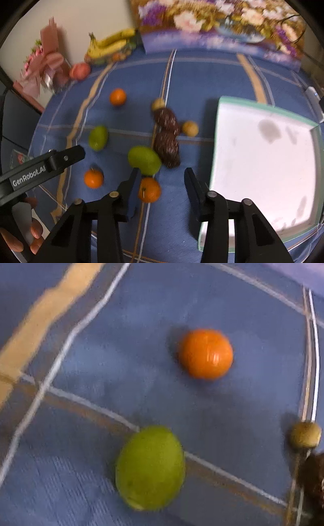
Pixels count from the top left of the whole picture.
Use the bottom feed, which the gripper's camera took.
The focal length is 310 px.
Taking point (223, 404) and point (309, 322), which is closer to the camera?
point (223, 404)

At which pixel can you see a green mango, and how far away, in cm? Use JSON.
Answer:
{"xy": [150, 468], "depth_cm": 15.5}

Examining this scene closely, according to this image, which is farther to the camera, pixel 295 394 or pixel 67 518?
pixel 295 394

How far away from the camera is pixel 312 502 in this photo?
7.94 inches

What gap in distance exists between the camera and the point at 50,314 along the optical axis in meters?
0.23

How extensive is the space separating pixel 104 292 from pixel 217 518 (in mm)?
201

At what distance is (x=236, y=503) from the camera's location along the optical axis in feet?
0.62

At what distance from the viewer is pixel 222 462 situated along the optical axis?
0.20m

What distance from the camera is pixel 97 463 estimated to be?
0.18 metres

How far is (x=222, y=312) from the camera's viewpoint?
277 mm

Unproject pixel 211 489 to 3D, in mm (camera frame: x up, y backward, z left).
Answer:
(-59, -189, -32)

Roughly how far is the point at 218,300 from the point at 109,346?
0.12 metres

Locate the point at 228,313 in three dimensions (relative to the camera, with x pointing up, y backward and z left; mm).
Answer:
(78, -278, -62)

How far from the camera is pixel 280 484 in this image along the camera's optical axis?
0.669 feet

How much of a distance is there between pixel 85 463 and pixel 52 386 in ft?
0.19

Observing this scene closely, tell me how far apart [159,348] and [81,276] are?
0.10m

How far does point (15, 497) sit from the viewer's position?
155 millimetres

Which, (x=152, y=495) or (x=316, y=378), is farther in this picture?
(x=316, y=378)
